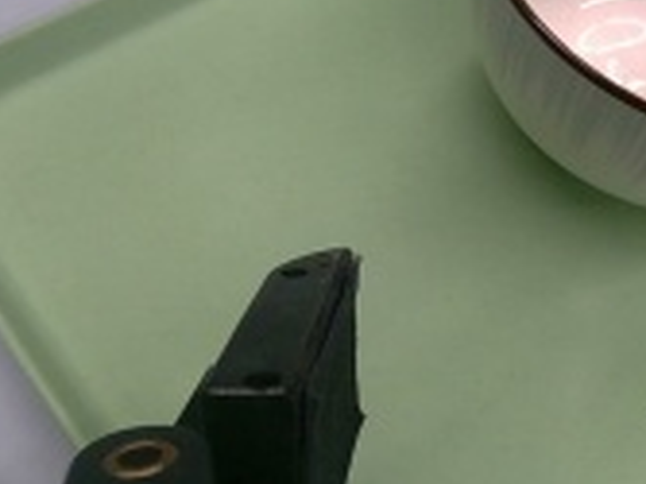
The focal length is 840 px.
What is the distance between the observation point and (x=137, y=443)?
0.076 metres

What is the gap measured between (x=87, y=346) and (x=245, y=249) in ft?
0.141

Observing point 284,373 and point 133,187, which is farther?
point 133,187

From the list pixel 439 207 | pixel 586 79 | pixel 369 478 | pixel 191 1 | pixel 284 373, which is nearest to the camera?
pixel 284 373

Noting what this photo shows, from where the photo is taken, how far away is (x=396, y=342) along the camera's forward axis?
0.202 metres

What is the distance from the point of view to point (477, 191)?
0.222 metres

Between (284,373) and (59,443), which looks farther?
(59,443)

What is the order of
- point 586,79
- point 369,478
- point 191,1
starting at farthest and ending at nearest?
point 191,1
point 369,478
point 586,79

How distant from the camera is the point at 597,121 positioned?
0.168 meters

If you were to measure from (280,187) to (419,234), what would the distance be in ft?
0.124

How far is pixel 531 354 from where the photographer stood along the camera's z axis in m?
0.201

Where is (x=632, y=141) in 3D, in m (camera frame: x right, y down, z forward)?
(0.063, -0.021, 0.166)

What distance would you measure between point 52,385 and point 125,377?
0.015 m

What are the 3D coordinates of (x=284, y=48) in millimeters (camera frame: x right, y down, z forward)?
(-10, -54, 243)

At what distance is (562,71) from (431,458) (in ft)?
0.295

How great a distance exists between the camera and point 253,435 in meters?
0.076

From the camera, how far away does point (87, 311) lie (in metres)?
0.204

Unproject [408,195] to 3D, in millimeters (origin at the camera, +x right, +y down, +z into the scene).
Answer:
(23, -12, 221)

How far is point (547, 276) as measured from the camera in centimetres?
21.1

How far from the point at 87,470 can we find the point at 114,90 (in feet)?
0.577

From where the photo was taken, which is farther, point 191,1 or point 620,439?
point 191,1

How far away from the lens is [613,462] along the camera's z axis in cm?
18.8

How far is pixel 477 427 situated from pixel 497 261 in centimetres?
4.5
